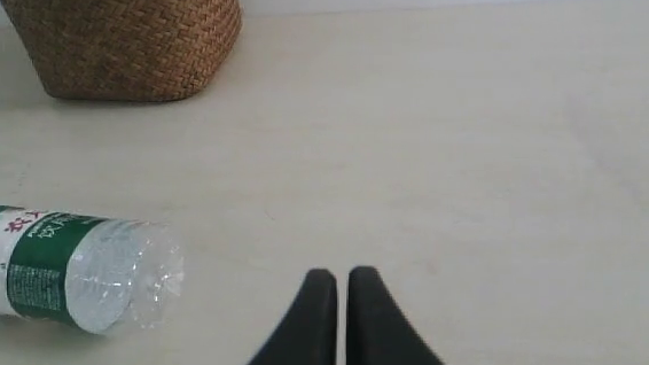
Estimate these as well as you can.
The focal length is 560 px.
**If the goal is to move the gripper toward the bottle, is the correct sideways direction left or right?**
Left

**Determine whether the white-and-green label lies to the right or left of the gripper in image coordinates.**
Left

